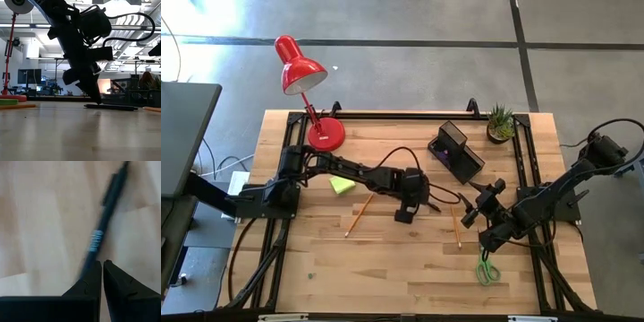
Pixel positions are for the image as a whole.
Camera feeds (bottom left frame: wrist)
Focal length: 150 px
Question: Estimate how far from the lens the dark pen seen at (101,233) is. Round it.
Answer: 12 cm

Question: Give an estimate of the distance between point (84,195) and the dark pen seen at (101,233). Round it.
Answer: 4 cm

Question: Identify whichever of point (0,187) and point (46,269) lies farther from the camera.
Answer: point (0,187)

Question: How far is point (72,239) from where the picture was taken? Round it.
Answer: 13 cm

